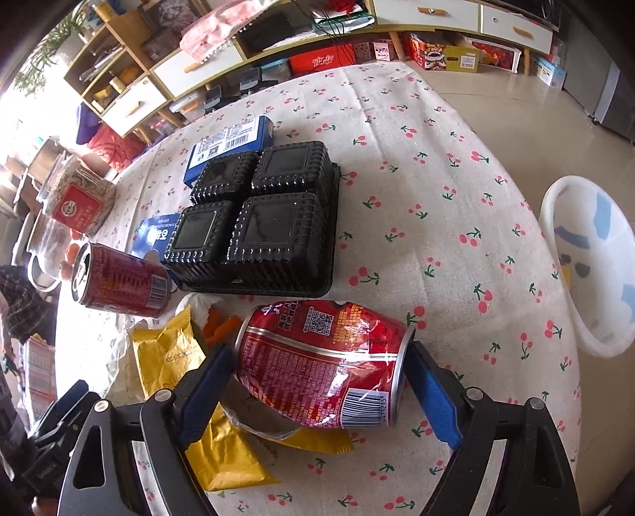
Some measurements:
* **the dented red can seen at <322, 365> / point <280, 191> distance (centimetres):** 10.5
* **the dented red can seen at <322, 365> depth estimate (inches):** 3.9
